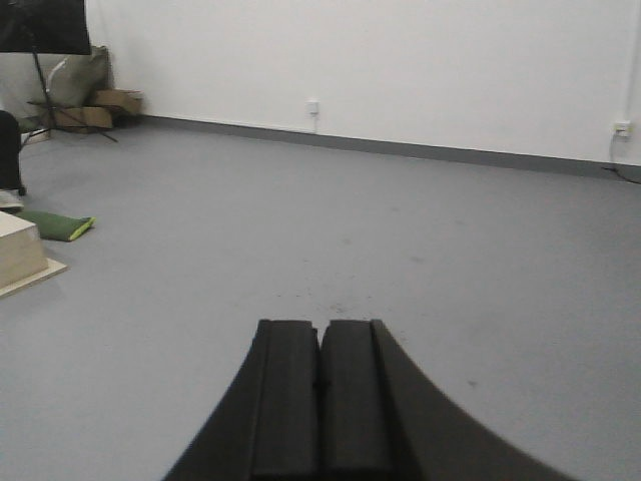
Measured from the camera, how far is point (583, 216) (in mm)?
2367

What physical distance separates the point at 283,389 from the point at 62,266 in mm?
2352

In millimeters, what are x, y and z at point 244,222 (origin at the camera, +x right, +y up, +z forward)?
(-390, 10, 2552)

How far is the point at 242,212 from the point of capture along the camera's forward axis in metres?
2.684

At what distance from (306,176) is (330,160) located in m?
0.361

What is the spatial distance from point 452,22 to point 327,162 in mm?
1172

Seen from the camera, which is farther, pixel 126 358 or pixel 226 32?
pixel 226 32

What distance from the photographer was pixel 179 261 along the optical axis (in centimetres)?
220.3

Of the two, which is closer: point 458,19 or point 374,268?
point 374,268

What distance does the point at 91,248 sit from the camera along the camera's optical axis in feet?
7.809

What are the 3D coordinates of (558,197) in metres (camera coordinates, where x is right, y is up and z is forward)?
(1.242, 0.141, 2.604)

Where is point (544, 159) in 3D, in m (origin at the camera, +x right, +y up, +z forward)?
(1.333, 0.388, 2.969)

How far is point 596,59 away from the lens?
8.730 ft

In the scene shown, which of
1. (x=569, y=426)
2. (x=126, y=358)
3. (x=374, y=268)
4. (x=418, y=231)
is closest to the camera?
(x=569, y=426)

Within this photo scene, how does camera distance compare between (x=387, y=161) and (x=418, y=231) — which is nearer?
(x=418, y=231)

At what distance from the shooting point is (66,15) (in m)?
4.274

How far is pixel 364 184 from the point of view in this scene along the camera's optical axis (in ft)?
9.786

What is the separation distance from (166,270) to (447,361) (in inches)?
48.79

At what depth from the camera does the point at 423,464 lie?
0.272ft

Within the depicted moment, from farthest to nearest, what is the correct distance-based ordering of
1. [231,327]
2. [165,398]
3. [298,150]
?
[298,150] > [231,327] > [165,398]

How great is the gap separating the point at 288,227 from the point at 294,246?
0.213m

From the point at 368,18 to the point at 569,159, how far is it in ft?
5.095

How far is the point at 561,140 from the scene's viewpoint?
2.889 metres
